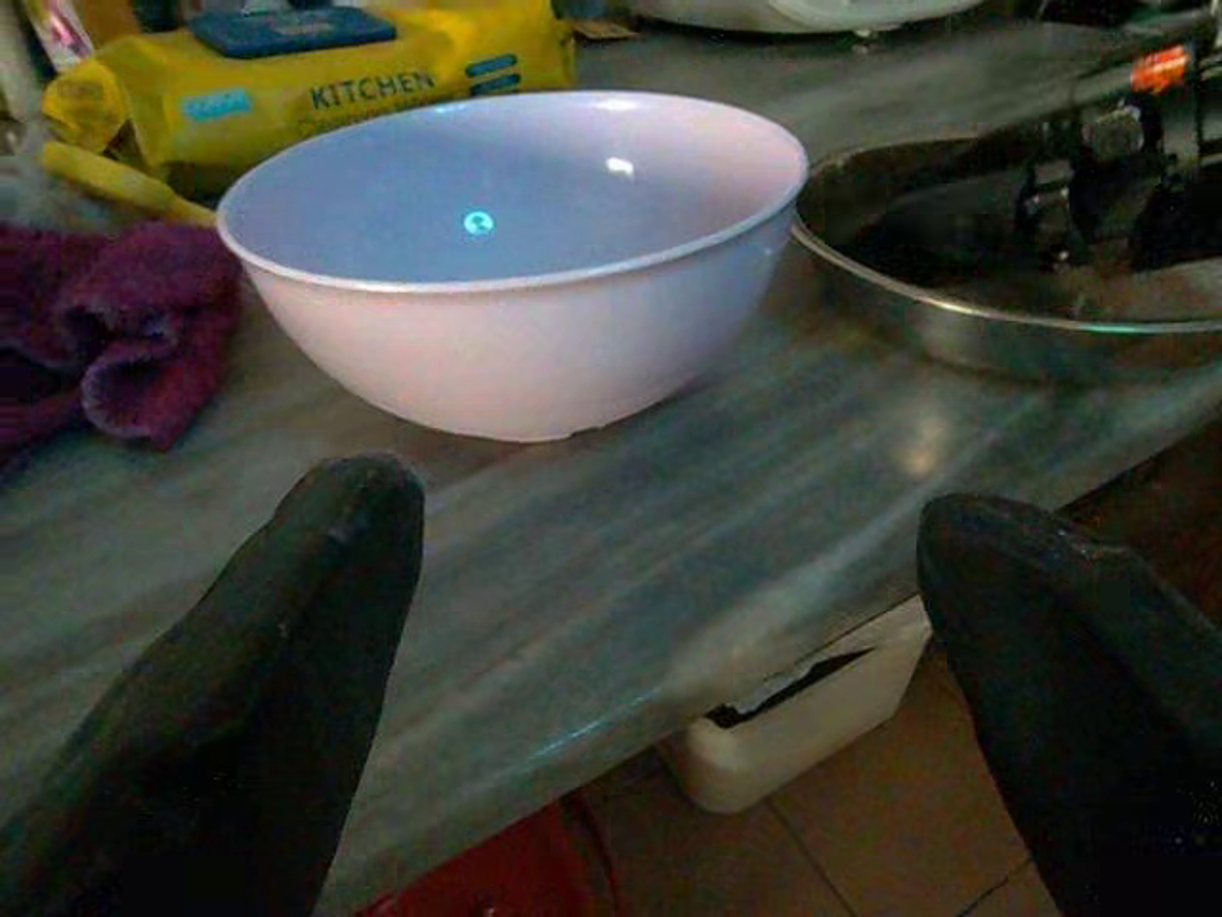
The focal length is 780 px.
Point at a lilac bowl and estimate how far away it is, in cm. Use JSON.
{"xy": [506, 249], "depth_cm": 24.5}
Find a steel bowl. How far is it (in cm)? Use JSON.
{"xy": [991, 337], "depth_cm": 21.0}
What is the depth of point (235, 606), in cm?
6.6
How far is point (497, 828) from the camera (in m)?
0.139
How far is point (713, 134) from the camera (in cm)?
22.5
